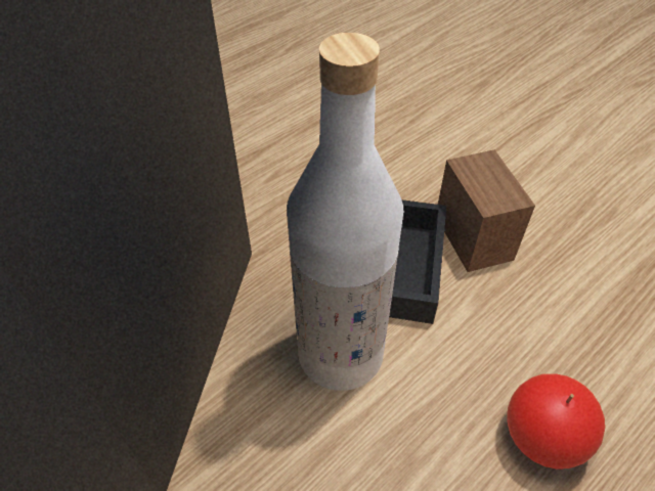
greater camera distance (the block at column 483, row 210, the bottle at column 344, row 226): the block
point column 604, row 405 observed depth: 49.2 cm
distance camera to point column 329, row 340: 44.1 cm
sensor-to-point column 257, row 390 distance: 50.2 cm
